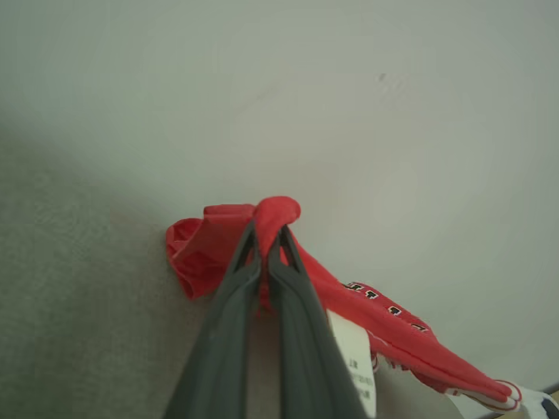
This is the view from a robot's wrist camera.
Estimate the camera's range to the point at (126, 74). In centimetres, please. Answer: 26.9 cm.
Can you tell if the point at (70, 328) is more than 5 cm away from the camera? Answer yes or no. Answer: Yes.
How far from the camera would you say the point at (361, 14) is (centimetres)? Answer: 28.9 cm.
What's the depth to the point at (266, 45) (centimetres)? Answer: 29.3 cm.
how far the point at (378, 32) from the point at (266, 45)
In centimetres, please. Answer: 11.7 cm.
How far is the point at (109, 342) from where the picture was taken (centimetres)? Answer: 12.9 cm.
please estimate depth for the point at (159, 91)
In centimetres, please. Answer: 28.7 cm.
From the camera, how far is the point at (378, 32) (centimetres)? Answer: 29.8 cm.
